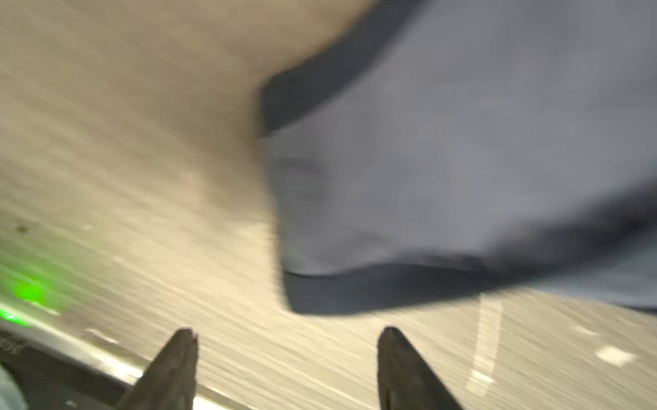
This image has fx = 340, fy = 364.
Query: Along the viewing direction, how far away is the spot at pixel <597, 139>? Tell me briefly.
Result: That's 15.0 centimeters.
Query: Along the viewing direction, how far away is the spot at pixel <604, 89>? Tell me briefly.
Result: That's 14.2 centimeters.
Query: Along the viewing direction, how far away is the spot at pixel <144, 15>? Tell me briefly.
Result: That's 10.6 centimeters.
